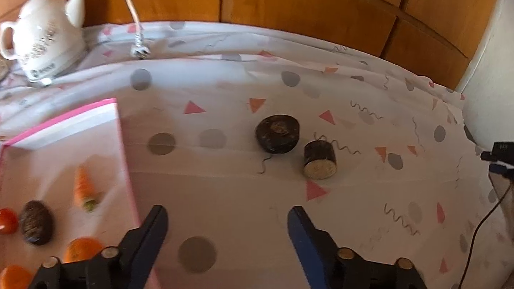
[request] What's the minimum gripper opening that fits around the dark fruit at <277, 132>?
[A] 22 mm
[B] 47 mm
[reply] [B]
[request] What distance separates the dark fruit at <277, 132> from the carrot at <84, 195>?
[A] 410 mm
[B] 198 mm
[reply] [B]
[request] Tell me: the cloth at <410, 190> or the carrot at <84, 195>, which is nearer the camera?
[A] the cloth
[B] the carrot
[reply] [B]
